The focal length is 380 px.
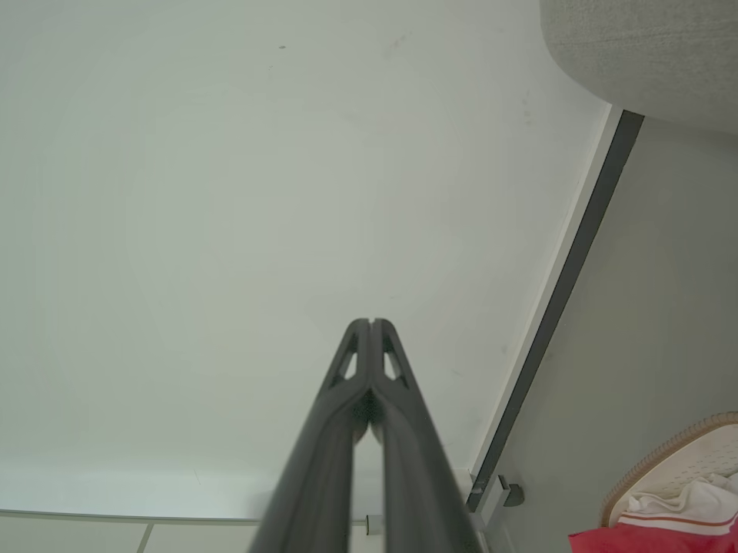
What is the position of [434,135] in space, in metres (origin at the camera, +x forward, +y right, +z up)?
(0.627, 0.106, 0.228)

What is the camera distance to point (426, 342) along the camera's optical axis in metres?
0.826

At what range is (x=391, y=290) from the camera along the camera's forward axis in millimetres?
760

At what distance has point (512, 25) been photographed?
559 millimetres

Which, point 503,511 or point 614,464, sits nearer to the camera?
point 614,464

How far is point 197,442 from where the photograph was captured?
939mm

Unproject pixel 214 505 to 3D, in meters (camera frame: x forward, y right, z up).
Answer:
(1.072, -0.462, -0.685)

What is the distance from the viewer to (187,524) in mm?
748

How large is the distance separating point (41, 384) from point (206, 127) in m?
0.706

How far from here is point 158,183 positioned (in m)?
0.638

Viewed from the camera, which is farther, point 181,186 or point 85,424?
point 85,424

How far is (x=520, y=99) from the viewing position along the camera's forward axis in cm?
60.7

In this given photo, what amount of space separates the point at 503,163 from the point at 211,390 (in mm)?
777

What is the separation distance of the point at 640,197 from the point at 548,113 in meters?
0.211

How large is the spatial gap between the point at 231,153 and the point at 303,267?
0.228m

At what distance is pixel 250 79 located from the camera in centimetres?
57.5

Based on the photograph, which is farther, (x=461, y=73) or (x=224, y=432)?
(x=224, y=432)

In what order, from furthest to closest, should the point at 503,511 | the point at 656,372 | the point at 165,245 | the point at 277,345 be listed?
the point at 503,511 > the point at 277,345 > the point at 165,245 > the point at 656,372

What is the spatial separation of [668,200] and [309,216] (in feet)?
1.891

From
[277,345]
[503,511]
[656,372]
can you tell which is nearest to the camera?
[656,372]

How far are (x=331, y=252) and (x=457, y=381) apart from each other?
44.4 cm

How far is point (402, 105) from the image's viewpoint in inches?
23.76

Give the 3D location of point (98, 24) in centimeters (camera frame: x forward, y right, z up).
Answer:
(53.2, -37.2, 34.7)
